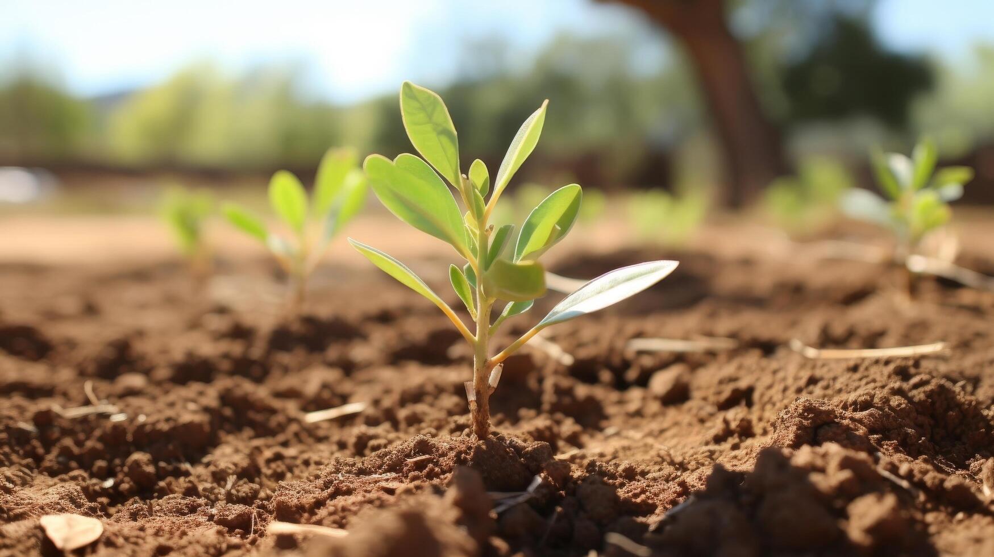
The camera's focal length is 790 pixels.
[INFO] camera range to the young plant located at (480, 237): 313 millimetres
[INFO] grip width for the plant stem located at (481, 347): 6 millimetres
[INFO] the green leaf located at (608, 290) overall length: 60 millimetres
